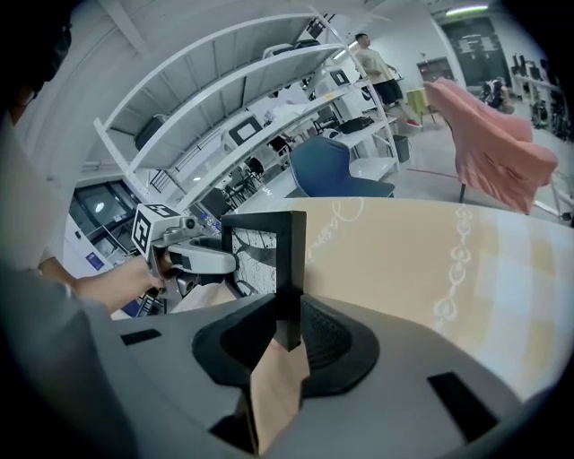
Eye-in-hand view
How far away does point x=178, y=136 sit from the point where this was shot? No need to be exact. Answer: 28 inches.
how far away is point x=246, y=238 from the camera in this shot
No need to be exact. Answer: 6 inches.
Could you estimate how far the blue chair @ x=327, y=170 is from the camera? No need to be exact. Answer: 33 inches.
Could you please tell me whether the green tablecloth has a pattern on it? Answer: The tablecloth is actually pale yellow and white rather than green, and it does have a pattern on it.
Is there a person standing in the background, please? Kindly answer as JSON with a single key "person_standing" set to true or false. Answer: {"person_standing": true}
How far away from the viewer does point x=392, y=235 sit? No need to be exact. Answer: 5 inches.
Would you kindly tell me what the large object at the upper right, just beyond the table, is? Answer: It is a chair covered with a pink cloth.
